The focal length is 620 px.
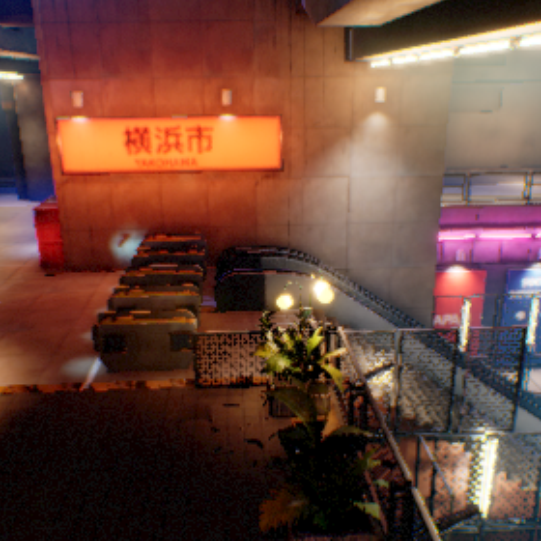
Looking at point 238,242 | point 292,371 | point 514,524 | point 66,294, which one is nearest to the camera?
point 292,371

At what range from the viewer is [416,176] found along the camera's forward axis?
65.6ft

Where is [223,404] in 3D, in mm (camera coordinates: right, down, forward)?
(-890, 2523, 11373)

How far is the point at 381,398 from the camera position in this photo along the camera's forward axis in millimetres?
12734

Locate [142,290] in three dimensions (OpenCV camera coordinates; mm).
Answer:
(-2979, 501, 14248)

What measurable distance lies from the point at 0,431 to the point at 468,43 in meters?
10.2

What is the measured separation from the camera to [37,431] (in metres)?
10.5

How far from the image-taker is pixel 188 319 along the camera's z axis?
12.7 m

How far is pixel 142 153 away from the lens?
1907 cm

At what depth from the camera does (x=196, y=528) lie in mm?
8096

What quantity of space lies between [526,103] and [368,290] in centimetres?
3041

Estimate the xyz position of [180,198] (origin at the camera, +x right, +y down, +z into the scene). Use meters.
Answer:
(-2.86, -2.24, 19.71)

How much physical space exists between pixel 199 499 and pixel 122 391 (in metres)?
3.86

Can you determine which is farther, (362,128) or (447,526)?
(362,128)

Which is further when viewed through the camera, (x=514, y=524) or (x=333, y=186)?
(x=333, y=186)

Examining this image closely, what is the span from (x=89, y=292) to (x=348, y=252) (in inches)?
329

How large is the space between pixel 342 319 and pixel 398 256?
203 inches

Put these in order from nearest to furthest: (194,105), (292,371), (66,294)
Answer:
1. (292,371)
2. (66,294)
3. (194,105)

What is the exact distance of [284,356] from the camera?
10928 mm

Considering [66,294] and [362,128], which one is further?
[362,128]

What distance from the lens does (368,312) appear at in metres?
16.5

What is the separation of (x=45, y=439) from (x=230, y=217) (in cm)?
1102

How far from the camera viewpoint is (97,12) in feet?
59.4
